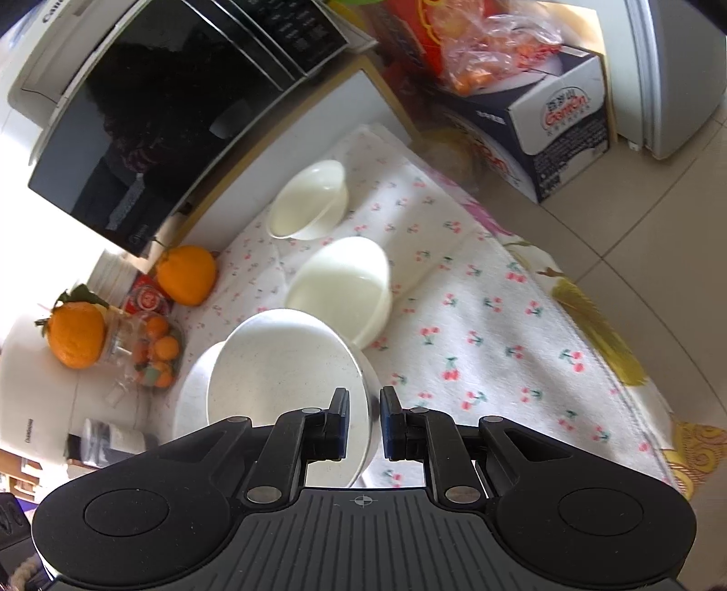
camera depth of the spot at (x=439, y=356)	25.0 centimeters.
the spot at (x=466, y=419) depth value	21.8 centimeters.
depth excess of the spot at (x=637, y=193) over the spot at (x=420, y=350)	20.7 centimeters.
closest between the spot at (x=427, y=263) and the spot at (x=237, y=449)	The spot at (x=237, y=449).
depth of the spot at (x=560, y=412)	18.3 centimeters.
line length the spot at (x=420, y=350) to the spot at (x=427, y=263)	7.7 centimeters.
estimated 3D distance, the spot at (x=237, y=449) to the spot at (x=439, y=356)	19.5 centimeters.
